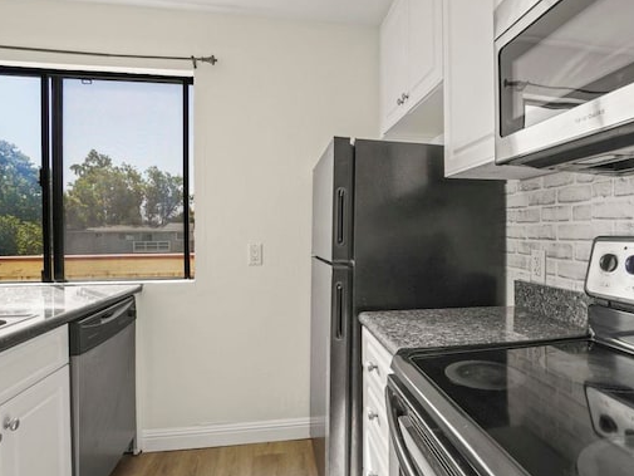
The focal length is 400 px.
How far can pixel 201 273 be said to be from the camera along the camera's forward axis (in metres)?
2.33

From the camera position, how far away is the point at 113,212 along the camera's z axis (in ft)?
7.97

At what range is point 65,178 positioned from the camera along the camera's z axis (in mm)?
2396

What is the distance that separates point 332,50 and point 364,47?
0.21 metres

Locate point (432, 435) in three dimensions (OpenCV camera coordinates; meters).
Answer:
(0.21, 0.36, 0.72)

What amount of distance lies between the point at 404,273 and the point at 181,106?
1.74 metres

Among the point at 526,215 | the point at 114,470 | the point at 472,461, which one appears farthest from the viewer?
the point at 114,470

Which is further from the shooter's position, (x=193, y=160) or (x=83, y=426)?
(x=193, y=160)

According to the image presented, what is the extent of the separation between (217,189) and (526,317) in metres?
1.72

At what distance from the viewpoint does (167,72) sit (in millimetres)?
2377

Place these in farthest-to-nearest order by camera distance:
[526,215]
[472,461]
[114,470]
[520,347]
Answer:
[114,470] > [526,215] > [520,347] > [472,461]

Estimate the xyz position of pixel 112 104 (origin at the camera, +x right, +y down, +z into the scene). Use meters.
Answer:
(-1.19, -0.78, 2.42)

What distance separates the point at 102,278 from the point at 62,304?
2.57 ft

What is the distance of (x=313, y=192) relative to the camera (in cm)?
230

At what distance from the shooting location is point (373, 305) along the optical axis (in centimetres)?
154

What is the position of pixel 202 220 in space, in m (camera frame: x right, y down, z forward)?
(-0.64, -0.10, 2.32)

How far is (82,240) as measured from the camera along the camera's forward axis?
7.95 ft

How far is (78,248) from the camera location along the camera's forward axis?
2421 millimetres

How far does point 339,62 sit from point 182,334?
6.03 ft

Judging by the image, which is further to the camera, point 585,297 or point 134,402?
point 134,402

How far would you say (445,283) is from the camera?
1584mm

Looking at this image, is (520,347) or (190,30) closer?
(520,347)

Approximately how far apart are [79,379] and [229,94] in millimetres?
1595
